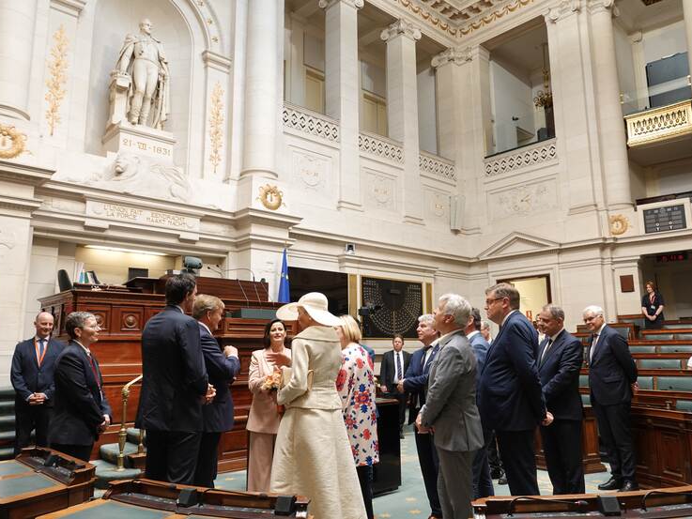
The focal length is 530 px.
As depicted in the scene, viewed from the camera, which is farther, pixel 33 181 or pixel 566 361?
pixel 33 181

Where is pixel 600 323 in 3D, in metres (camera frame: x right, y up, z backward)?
(1.99, -0.50, -4.19)

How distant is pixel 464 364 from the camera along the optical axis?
8.14ft

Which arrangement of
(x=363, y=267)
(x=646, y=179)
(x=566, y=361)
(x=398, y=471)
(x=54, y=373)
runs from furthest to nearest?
1. (x=646, y=179)
2. (x=363, y=267)
3. (x=398, y=471)
4. (x=566, y=361)
5. (x=54, y=373)

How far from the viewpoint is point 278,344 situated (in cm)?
359

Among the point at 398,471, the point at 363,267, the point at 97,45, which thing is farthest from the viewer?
the point at 363,267

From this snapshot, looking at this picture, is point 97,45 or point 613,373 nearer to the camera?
point 613,373

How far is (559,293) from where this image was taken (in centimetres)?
1089

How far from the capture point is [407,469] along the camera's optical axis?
487cm

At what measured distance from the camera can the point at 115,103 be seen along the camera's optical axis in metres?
7.71

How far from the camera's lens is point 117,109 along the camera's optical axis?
25.3 feet

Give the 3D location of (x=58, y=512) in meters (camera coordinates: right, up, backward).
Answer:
(-0.81, -0.71, -1.50)

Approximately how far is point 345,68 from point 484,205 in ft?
14.5

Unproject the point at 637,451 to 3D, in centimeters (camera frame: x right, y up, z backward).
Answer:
(238, -158, -438)

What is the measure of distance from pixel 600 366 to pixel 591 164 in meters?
7.74

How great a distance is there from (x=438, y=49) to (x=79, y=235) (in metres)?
9.75

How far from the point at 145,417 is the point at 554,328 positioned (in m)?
2.66

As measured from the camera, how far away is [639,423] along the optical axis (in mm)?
4362

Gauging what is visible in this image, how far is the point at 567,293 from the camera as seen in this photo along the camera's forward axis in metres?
10.8

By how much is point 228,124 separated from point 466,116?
6356 millimetres

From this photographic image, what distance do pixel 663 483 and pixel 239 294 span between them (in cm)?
492

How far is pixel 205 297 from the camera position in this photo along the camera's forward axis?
9.51 ft

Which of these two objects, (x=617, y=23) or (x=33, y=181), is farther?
(x=617, y=23)
